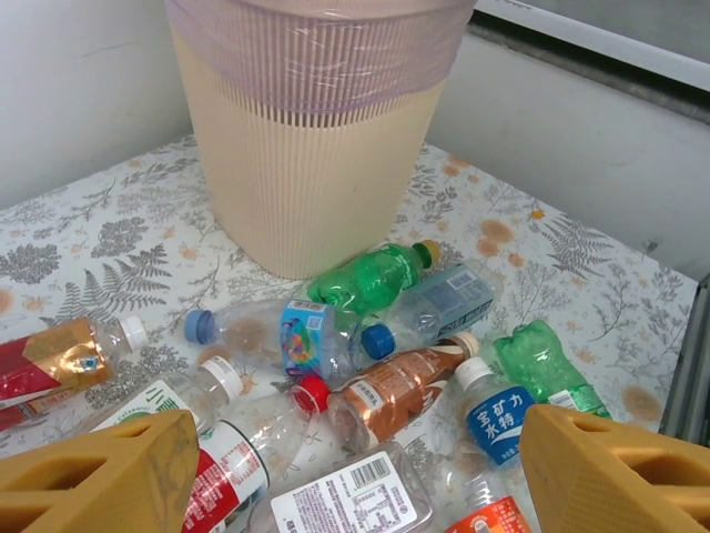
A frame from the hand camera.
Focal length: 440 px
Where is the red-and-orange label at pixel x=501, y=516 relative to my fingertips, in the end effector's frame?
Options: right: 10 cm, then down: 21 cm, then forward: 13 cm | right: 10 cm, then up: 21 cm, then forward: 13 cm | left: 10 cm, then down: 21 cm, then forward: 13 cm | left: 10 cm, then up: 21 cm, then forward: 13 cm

right: 10 cm, then down: 21 cm, then forward: 13 cm

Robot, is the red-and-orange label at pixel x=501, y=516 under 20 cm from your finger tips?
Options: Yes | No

No

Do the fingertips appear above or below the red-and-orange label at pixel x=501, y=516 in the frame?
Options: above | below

above

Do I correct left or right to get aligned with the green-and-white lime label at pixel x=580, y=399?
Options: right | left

right

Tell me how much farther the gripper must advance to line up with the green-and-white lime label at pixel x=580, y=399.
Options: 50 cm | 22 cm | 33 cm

22 cm

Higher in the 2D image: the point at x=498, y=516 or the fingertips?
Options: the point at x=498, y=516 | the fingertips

the fingertips

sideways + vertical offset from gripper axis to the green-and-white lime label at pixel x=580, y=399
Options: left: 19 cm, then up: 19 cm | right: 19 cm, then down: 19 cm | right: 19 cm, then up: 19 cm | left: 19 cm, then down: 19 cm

right: 19 cm, then down: 19 cm

